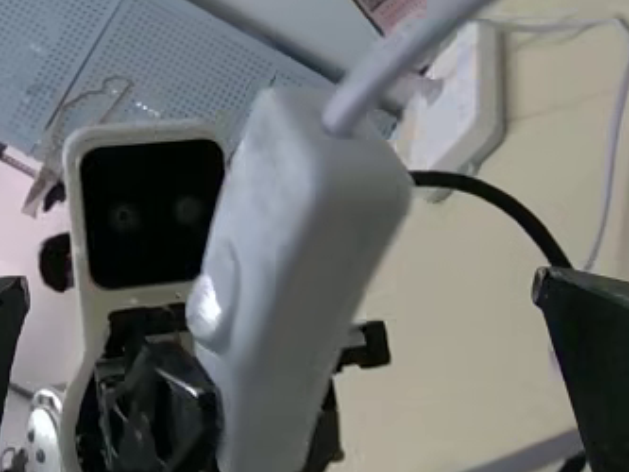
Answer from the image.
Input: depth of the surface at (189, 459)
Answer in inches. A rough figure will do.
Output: Approx. 4 inches.
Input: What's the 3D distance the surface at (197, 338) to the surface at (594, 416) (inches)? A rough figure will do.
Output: Approx. 2 inches.
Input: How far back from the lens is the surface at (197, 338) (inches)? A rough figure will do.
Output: Approx. 4 inches.
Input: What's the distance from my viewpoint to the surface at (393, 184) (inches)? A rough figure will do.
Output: Approx. 3 inches.
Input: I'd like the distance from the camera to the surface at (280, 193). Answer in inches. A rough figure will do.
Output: Approx. 3 inches.
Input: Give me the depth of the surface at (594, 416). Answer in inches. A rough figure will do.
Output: Approx. 4 inches.
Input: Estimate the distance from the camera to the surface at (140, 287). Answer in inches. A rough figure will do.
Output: Approx. 8 inches.
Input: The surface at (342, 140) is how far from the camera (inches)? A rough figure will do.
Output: Approx. 3 inches.
